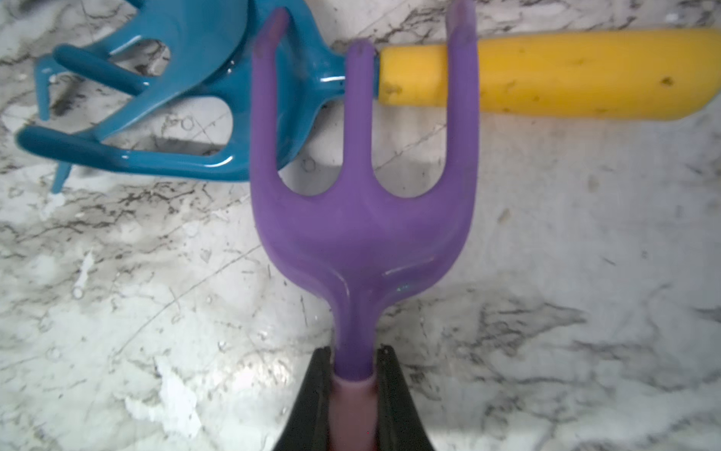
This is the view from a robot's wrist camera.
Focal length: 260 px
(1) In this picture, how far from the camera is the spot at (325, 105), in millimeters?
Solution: I'd say 101 mm.
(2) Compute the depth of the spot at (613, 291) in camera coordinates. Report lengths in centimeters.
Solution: Its depth is about 10.4 cm.
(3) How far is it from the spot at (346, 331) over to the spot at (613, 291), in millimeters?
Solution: About 106 mm.
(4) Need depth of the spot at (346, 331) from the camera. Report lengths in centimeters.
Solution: Roughly 7.4 cm.
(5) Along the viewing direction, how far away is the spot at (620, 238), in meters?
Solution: Its depth is about 0.103 m.
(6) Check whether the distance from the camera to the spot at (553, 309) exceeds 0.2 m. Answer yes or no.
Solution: No.
